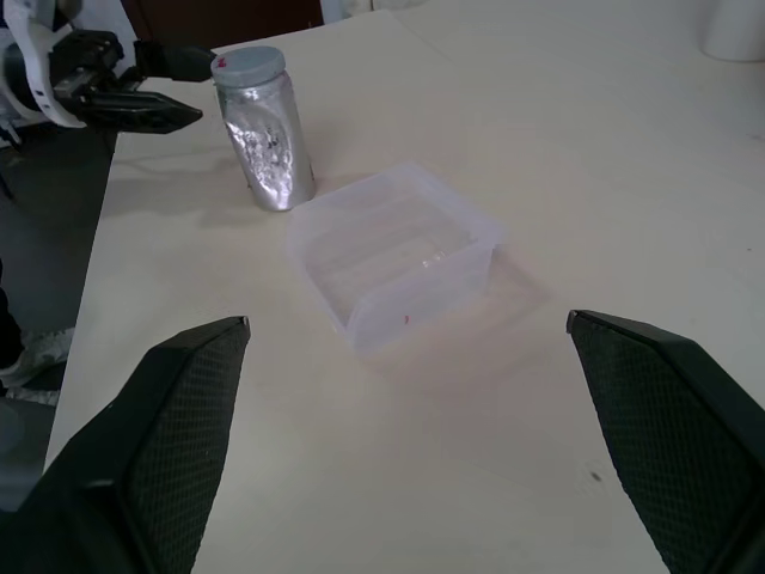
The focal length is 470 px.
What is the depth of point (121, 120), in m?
0.34
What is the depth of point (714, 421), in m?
0.06
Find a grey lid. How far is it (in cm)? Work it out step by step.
Position in the image: (245, 66)
Opposite edges: (212, 66), (285, 66)
Size in the image = 285 - 212 = 73 px
Actual size ≈ 5.1 cm
Depth = focal length · actual size / size in the image = 470 · 5.1 / 73 = 32.8 cm
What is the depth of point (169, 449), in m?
0.06
